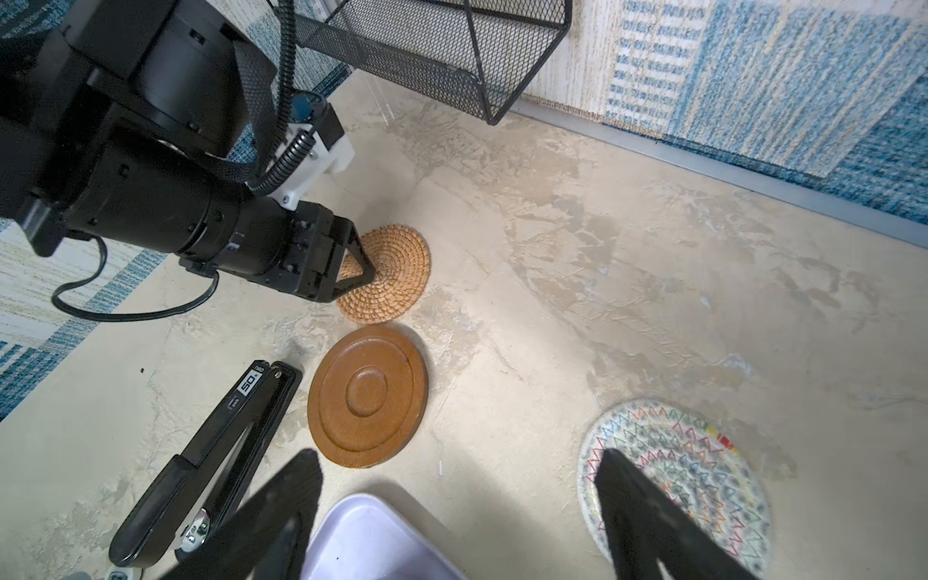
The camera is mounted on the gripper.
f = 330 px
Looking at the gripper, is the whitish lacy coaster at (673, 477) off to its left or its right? right
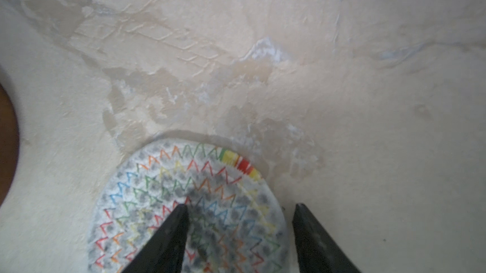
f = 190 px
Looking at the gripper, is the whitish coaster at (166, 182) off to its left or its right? left
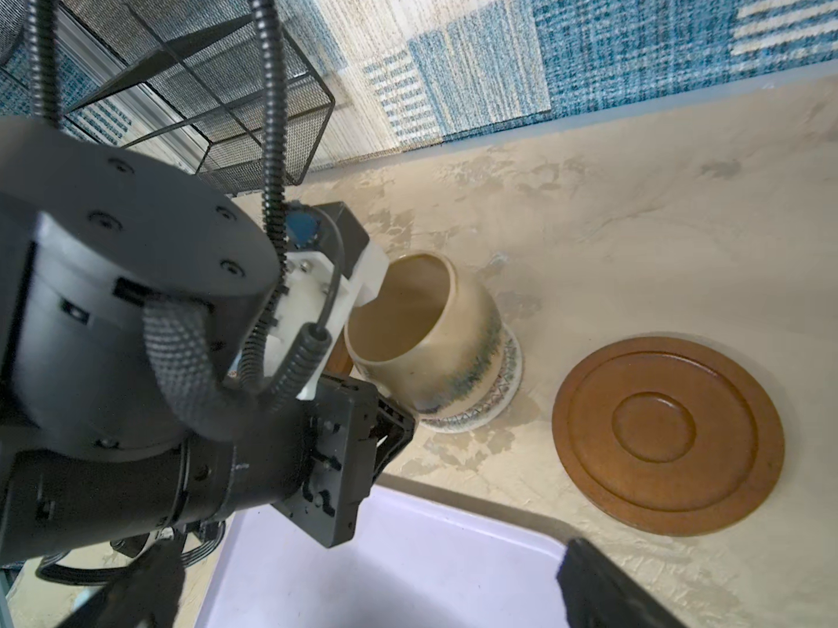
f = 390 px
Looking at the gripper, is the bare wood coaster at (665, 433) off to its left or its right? right
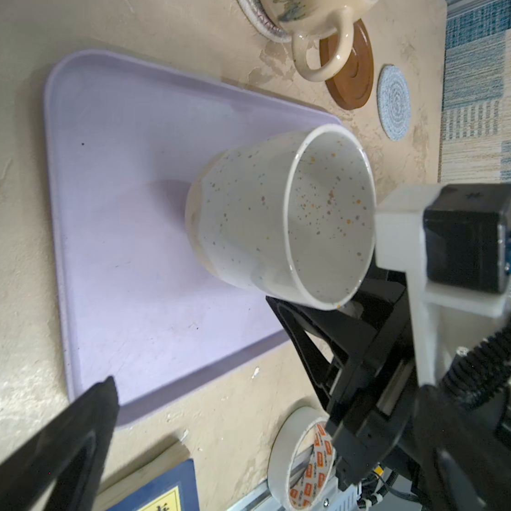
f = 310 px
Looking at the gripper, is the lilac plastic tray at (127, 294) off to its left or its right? left
